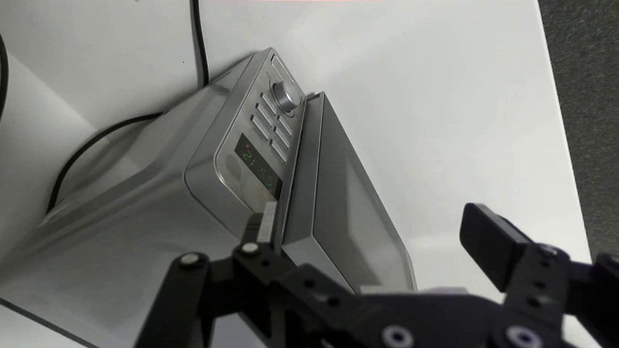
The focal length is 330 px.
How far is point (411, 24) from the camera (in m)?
0.373
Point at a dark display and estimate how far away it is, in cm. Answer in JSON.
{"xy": [258, 166], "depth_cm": 25.0}
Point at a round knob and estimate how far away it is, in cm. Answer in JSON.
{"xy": [286, 95], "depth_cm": 32.9}
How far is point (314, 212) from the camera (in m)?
0.246
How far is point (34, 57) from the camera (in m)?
0.432
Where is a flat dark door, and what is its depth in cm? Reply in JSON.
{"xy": [353, 193], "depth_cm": 37.5}
